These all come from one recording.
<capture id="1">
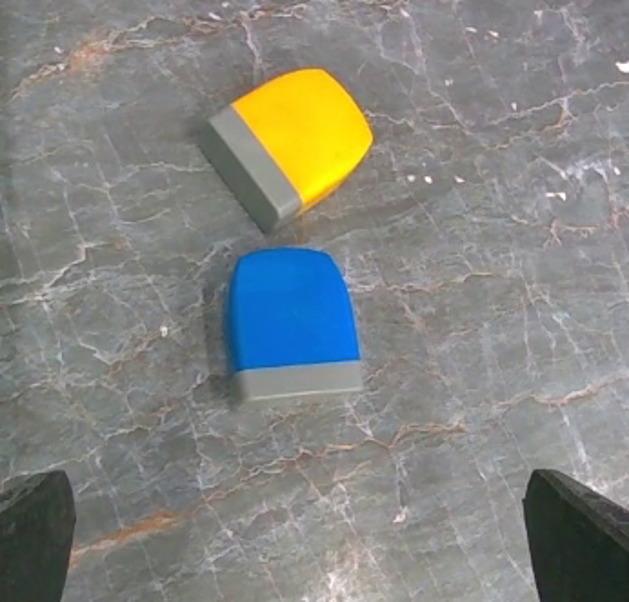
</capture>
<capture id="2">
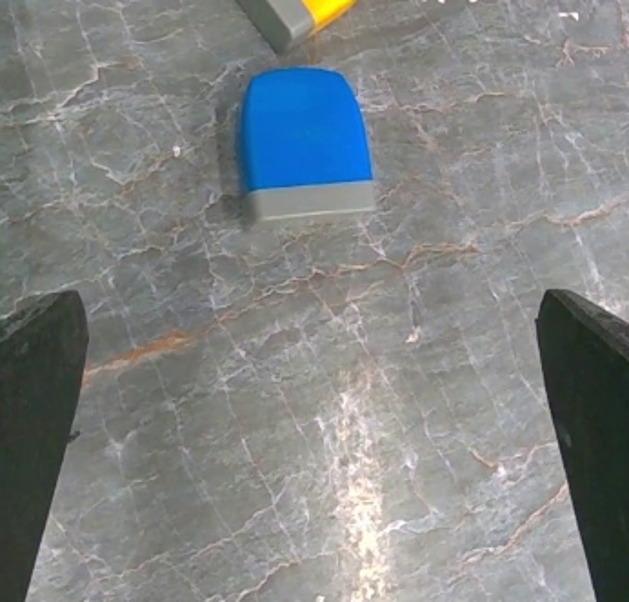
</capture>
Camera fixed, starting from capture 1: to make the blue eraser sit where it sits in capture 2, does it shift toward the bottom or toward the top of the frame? toward the top
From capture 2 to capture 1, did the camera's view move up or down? up
